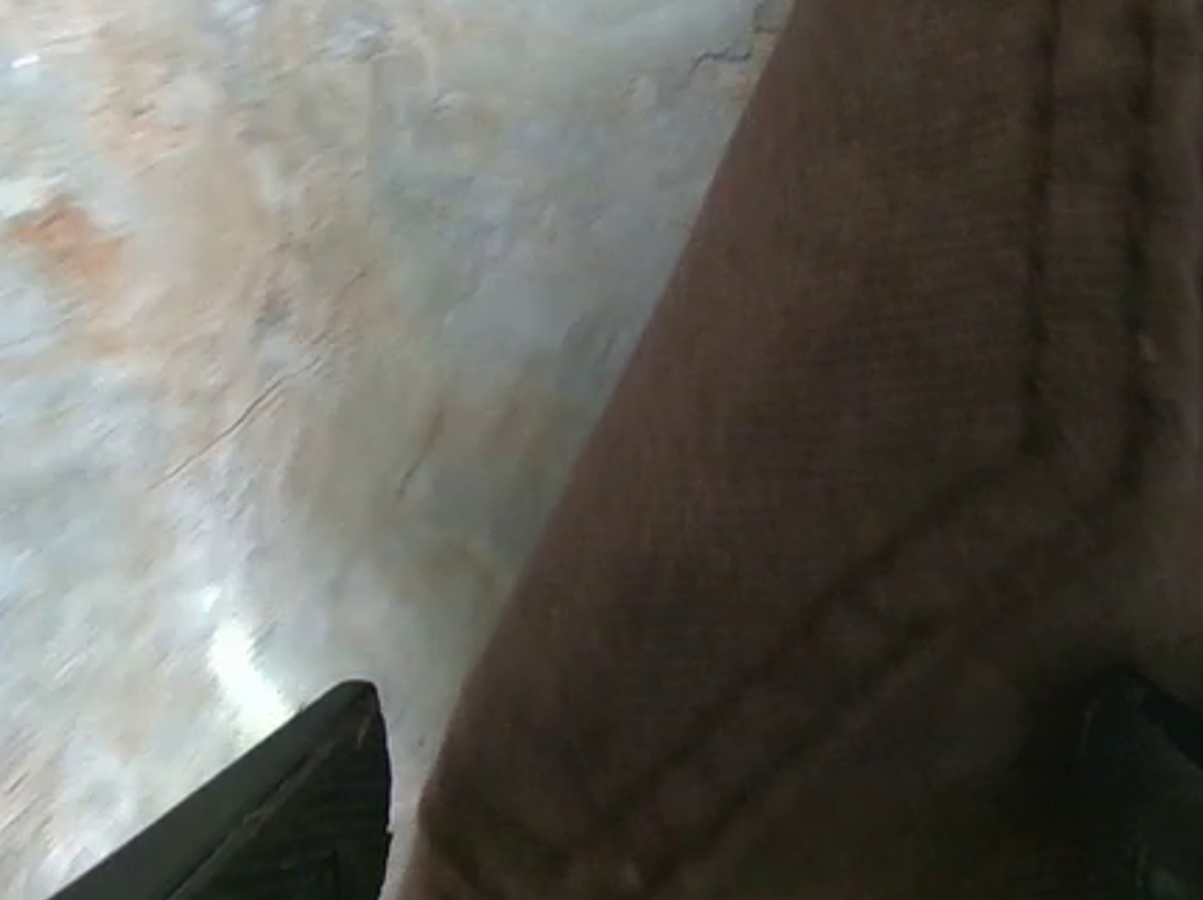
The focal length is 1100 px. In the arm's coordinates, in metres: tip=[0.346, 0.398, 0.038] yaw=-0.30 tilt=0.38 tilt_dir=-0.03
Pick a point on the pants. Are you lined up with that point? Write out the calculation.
Pants: pixel (1123, 222)
Where the gripper would land: (721, 715)
Offset right in the picture ~ 0.037 m
Offset up in the picture ~ 0.042 m
Picture right, in the arm's axes = (cos(yaw), sin(yaw)) = (cos(-0.30), sin(-0.30)) = (0.955, -0.296)
Picture up, in the arm's axes = (-sin(yaw), cos(yaw)) = (0.296, 0.955)
Move = offset right * picture right + offset up * picture up = 0.037 * (0.955, -0.296) + 0.042 * (0.296, 0.955) = (0.048, 0.029) m
Goal = tip + move = (0.346, 0.398) + (0.048, 0.029) = (0.394, 0.427) m
Distance to move = sqrt(0.048**2 + 0.029**2) = 0.056 m
Lined up (within 0.02 m)? 0.056 >= 0.02, so no
